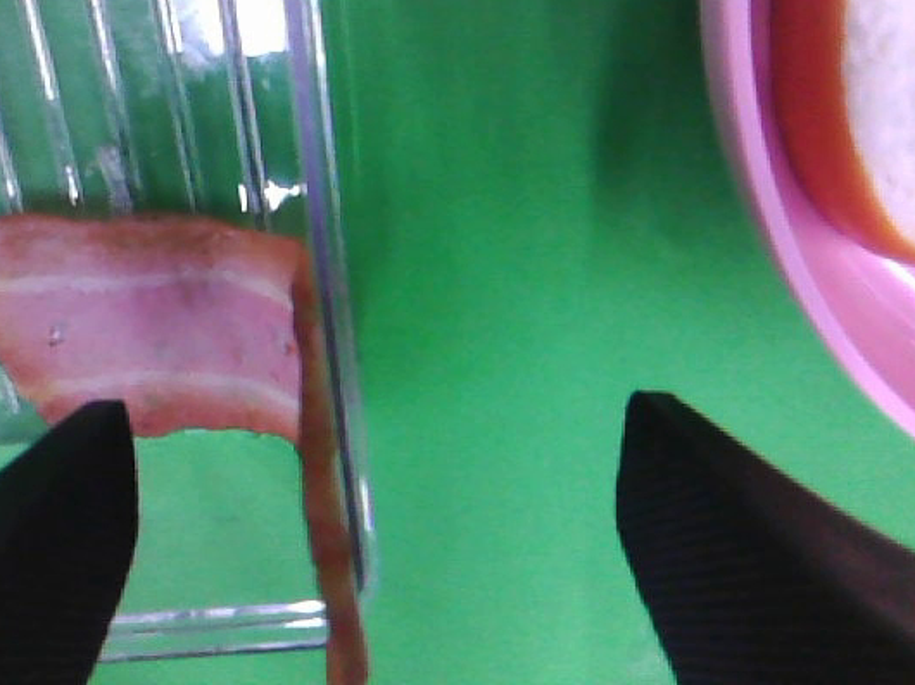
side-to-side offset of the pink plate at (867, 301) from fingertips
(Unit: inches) Looks like 3.4 in to the right.
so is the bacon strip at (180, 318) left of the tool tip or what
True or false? True
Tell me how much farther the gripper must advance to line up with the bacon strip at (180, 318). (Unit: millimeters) Roughly 43 mm.
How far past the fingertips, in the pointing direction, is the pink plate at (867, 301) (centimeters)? 3.1 cm more.
